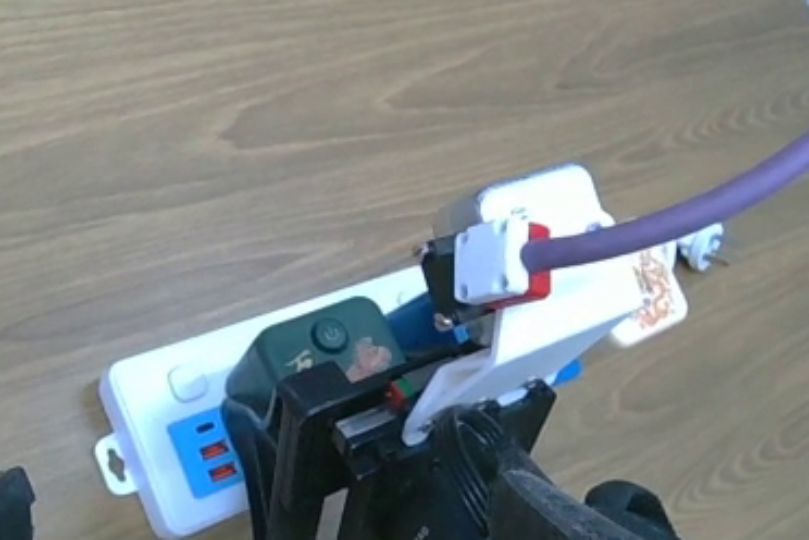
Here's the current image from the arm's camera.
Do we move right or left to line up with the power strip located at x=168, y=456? Should be left.
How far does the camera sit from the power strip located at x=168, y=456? Close to 35.7 cm.
